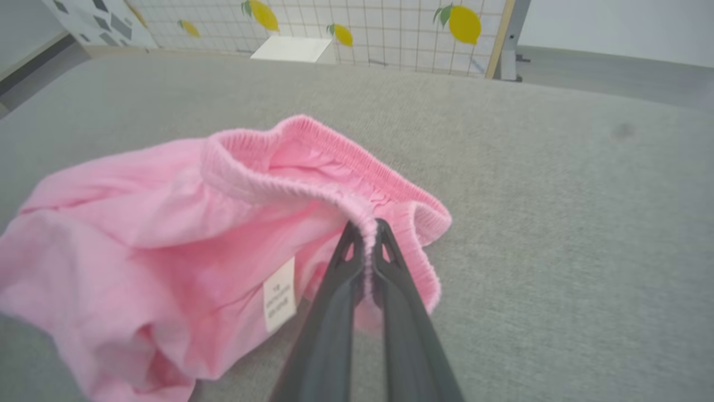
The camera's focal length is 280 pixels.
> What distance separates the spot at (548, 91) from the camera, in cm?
27.5 cm
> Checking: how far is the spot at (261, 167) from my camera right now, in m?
0.171 m
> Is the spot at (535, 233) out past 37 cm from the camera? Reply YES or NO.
NO
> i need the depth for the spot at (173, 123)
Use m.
0.297 m
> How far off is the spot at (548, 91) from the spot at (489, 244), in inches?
7.7 in
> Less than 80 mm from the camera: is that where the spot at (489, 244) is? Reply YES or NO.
NO
